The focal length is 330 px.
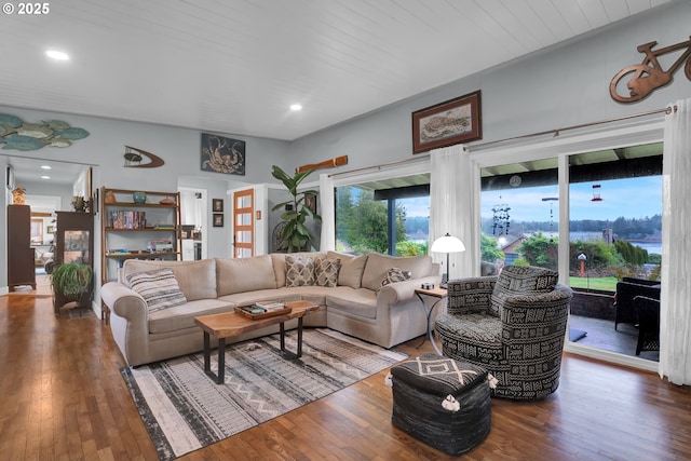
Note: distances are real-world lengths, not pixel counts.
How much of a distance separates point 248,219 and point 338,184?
7.34ft

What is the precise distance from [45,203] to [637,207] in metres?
14.0

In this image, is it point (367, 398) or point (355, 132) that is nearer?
point (367, 398)

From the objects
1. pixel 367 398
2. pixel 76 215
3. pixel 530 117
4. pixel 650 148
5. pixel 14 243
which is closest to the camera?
pixel 367 398

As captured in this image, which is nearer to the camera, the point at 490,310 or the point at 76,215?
the point at 490,310

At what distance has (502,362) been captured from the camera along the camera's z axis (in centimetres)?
229

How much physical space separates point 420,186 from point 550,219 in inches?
66.4

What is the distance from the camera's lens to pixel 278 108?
4555mm

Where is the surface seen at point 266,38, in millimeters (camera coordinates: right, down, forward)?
(-676, -1637, 2814)

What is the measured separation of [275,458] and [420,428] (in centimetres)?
82

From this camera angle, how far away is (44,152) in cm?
438

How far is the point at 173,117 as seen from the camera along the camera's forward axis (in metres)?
4.78

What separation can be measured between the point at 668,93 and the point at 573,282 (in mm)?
1737

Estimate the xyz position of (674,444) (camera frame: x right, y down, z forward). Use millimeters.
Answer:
(1841, 1197, 1850)

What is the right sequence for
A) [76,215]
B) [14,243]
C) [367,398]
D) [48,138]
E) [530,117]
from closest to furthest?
[367,398]
[530,117]
[48,138]
[76,215]
[14,243]

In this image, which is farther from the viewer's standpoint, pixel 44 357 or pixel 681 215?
pixel 44 357

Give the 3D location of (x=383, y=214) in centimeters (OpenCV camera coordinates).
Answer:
(59, -25, 510)

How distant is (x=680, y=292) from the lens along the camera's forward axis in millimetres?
2506

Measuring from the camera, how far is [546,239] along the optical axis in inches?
134

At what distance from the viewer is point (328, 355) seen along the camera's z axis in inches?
125

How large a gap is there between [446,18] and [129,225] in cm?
485

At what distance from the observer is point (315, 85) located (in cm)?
381

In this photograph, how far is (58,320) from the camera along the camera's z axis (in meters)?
4.45
